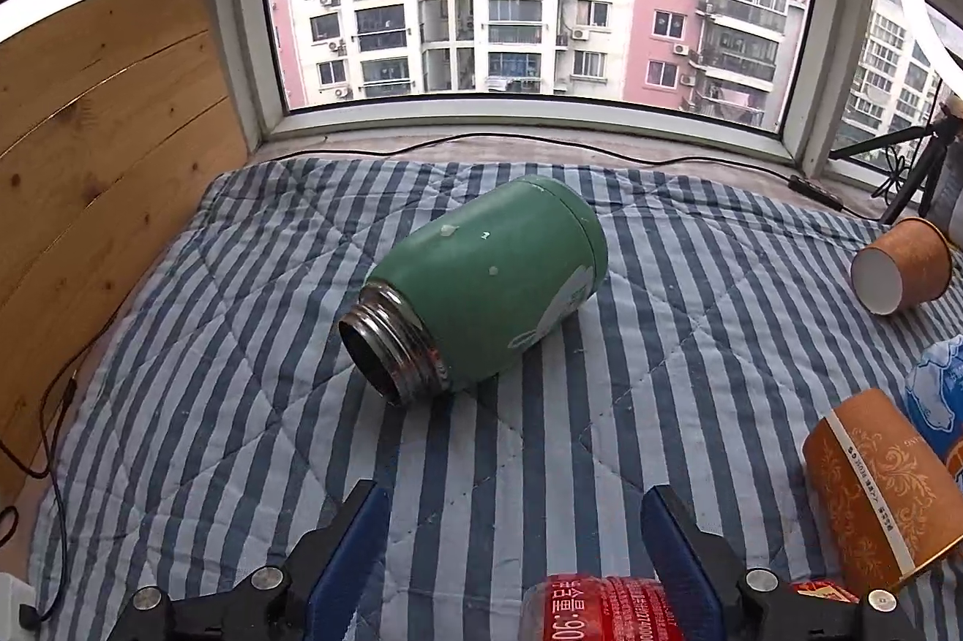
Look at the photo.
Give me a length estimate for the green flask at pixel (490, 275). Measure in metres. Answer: 0.134 m
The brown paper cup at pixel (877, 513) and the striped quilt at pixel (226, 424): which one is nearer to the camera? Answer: the brown paper cup
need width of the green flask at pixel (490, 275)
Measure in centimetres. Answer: 7.1 cm
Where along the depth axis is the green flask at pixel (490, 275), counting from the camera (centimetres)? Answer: 18.0 cm
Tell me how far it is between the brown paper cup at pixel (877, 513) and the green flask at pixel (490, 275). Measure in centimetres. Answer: 18.6 cm
